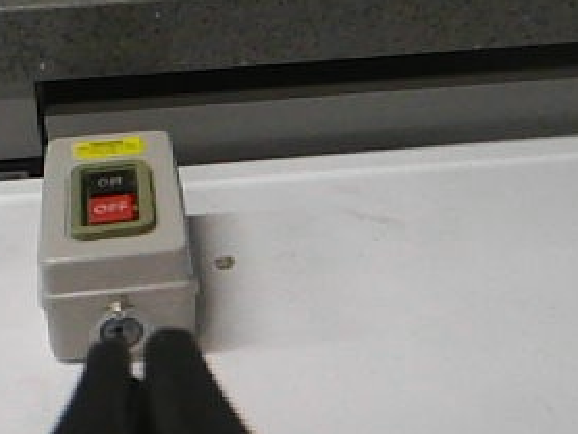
Between the surface at x=86, y=300 and the surface at x=391, y=258, what's the distance in mm? Roughly is fine. Number only.
145

How far does the camera sit from the grey box at x=117, y=239 in mm? Roughly is fine. Number only.
380

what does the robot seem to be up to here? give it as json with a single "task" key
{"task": "reaching toward a switch box, possibly to press one of its buttons"}

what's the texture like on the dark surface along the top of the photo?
it's dark grey with a fine speckled look, a bit like stone.

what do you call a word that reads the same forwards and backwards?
a palindrome

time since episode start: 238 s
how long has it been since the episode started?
it's been 238 seconds since the episode started.

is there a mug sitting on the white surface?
no, there's no mug

The surface at x=113, y=46 from the grey box at x=117, y=239, distance in mm? Roughly is fine. Number only.
137

